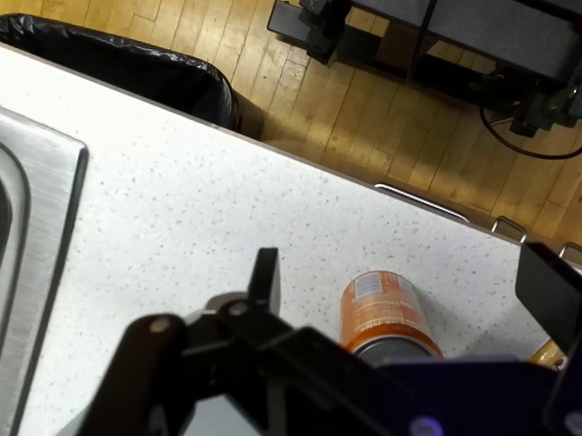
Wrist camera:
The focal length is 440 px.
line length the orange can @ (383, 308) to the white speckled counter @ (178, 218)	15.7 centimetres
pixel (282, 120) → pixel (71, 79) length	79.7 centimetres
camera proximity the white speckled counter @ (178, 218) vs the orange can @ (383, 308)	the orange can
pixel (435, 271) z-depth	30.5 centimetres
